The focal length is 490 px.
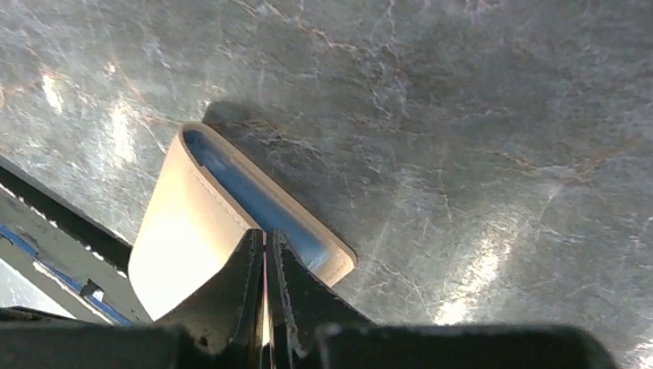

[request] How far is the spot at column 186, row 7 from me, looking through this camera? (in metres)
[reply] 0.148
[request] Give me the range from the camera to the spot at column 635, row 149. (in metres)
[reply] 0.111
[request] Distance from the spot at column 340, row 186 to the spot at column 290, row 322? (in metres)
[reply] 0.084
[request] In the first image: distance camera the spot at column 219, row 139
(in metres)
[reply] 0.171
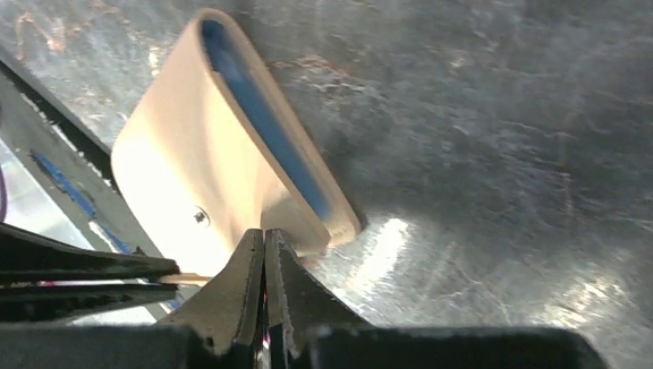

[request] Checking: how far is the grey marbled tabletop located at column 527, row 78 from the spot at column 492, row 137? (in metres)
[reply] 0.014
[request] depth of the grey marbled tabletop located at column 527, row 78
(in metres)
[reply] 0.093
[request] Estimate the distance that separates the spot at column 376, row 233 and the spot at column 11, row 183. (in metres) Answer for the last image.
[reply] 0.550
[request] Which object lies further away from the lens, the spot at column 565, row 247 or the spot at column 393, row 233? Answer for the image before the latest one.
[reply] spot at column 393, row 233
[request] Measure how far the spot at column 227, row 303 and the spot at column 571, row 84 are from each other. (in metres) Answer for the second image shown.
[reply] 0.070
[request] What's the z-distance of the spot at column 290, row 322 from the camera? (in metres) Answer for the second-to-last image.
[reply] 0.078
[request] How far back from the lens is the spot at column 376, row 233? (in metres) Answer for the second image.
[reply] 0.142
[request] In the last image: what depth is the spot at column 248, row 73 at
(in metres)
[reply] 0.139
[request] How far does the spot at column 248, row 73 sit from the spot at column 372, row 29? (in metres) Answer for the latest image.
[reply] 0.044
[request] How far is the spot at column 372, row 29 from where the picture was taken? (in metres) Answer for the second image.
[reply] 0.109
